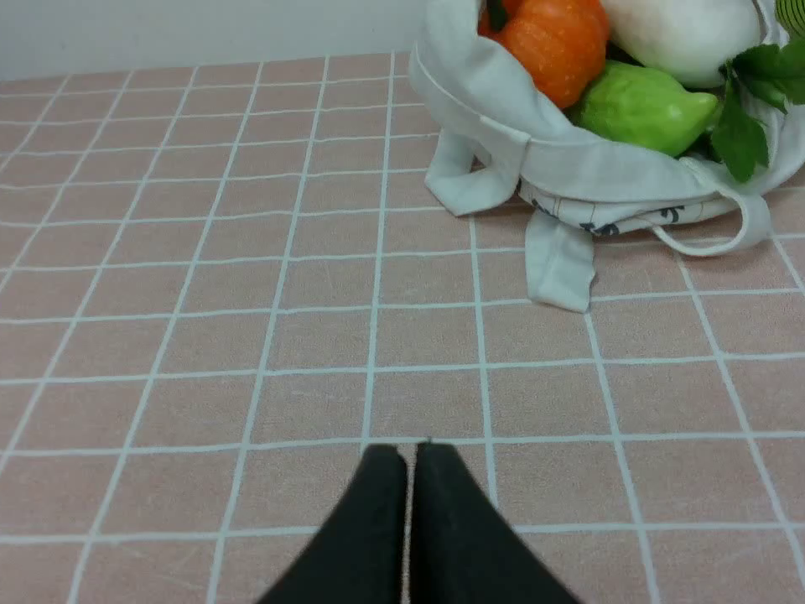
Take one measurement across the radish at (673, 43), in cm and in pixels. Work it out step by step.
True span ≈ 6.6 cm
Edges: (616, 43), (759, 43)
Span in the image = 759 − 616 = 143 px
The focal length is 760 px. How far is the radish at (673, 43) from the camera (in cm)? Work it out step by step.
Depth = focal length × true span ÷ span in the image = 760 × 6.6 ÷ 143 = 35.1 cm
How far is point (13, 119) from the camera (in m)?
0.499
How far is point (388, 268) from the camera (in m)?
0.365
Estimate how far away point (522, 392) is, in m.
0.302
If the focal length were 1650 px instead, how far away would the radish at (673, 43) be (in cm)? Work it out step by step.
Depth = focal length × true span ÷ span in the image = 1650 × 6.6 ÷ 143 = 76.2 cm
